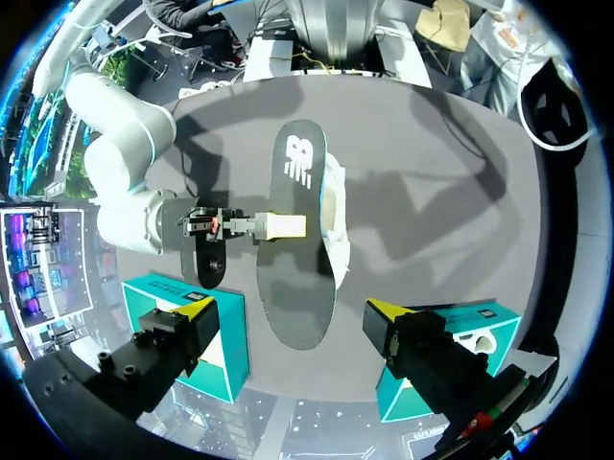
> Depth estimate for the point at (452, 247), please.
0.410 metres
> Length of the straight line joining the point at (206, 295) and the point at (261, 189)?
0.303 metres
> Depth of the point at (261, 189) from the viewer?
0.478 metres
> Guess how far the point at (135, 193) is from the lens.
0.237 metres
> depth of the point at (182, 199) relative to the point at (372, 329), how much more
0.111 metres
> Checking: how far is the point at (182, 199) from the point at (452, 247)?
0.568 metres
